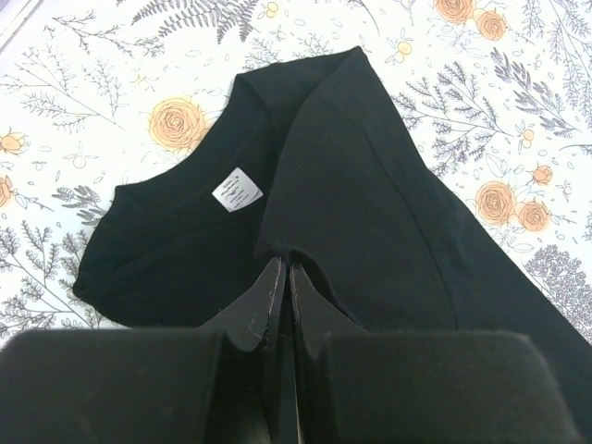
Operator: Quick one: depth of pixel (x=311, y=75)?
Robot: 11.4 inches
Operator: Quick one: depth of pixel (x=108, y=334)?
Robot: 1.4 inches
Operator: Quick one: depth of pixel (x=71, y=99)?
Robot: 10.6 inches
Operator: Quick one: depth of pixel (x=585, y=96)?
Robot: 13.2 inches
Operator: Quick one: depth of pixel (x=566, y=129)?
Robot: 13.1 inches
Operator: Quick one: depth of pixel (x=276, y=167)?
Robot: 11.3 inches
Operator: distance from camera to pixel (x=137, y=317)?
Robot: 10.4 inches
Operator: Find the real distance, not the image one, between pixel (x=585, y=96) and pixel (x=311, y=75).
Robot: 10.4 inches
